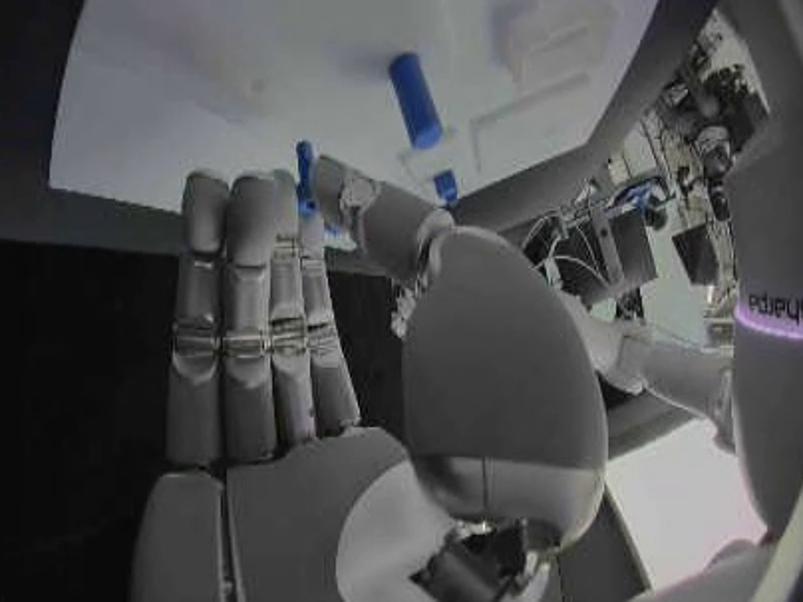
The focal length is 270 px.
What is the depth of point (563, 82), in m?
0.162
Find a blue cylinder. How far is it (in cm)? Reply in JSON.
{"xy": [420, 118], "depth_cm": 11.3}
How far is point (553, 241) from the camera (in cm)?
109.1
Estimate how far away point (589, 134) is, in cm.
25.8
